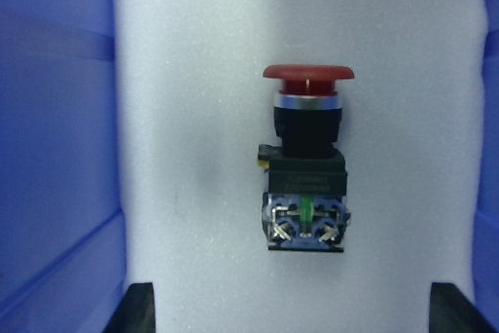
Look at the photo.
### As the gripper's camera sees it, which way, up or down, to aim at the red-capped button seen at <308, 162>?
The gripper should go up.

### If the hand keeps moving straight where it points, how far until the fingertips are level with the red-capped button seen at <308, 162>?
Roughly 0.030 meters ahead of the tips.

